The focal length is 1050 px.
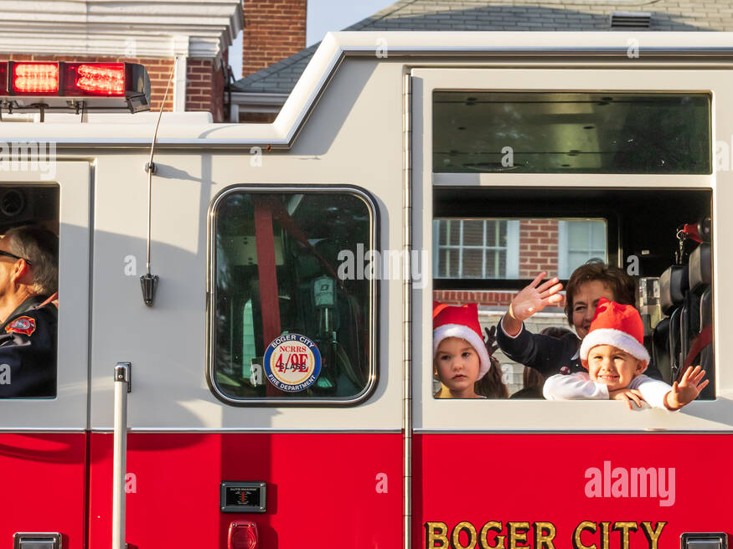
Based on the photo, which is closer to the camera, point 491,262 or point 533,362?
point 533,362

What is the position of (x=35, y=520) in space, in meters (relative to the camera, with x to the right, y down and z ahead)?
(-1.00, 0.74, 3.17)

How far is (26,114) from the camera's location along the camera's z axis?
13.2 feet

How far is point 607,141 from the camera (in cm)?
331

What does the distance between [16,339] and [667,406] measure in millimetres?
2031

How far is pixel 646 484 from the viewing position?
3134 millimetres

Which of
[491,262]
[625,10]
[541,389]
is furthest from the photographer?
[625,10]

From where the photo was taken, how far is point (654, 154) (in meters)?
3.29

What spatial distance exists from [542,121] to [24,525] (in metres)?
2.04

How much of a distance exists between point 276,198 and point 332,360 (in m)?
0.54

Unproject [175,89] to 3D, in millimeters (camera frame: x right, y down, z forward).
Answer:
(-2217, -2152, 12316)

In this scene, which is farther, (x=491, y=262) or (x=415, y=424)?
(x=491, y=262)

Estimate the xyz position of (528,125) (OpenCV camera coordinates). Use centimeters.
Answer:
(52, -48, 338)

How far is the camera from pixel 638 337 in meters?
3.37

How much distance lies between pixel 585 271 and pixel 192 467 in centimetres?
168

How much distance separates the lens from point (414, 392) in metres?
3.19

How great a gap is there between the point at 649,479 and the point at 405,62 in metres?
1.49

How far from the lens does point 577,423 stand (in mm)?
3162

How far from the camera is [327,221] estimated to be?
329 centimetres

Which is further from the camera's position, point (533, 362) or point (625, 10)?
point (625, 10)

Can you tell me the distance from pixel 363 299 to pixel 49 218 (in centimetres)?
114

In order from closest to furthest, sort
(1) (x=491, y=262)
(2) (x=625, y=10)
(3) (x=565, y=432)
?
(3) (x=565, y=432) → (1) (x=491, y=262) → (2) (x=625, y=10)

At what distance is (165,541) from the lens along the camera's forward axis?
10.4ft
